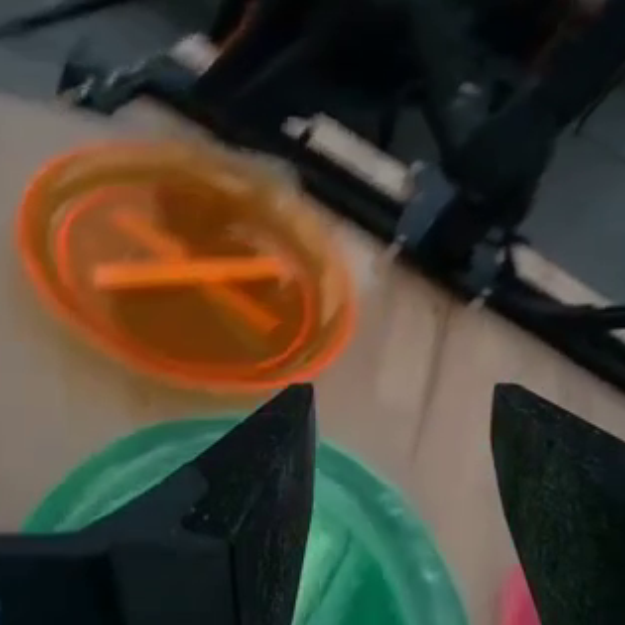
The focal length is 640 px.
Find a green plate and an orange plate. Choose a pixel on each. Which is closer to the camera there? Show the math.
Green plate: at (379, 602), depth ≈ 22.8 cm
Orange plate: at (159, 211), depth ≈ 32.5 cm
Comparison: 22.8 < 32.5
Answer: green plate
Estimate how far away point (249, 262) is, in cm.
33.0
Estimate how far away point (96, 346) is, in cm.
24.7
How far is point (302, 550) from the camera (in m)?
0.092
